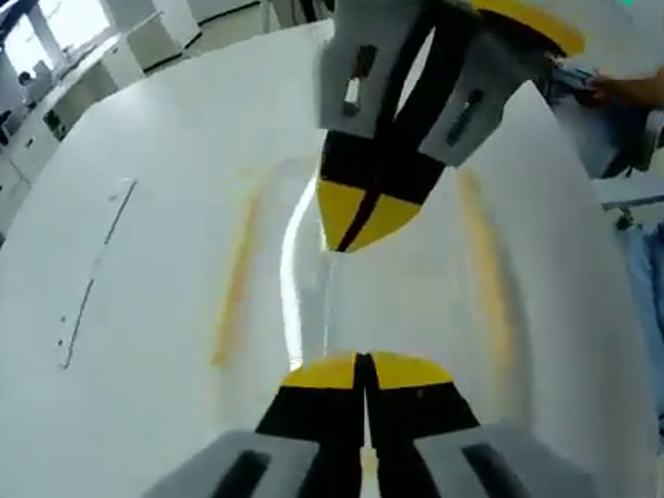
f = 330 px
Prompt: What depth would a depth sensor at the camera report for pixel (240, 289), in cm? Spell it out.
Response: twenty-four centimetres

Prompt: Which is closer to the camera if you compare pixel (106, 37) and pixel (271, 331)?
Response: pixel (271, 331)

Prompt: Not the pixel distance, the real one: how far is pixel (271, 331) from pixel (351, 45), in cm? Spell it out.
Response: eighteen centimetres

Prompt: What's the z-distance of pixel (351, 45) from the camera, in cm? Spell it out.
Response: nine centimetres

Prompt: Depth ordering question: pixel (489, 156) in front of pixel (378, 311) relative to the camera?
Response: no

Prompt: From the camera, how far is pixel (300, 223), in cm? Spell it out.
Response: twenty-five centimetres

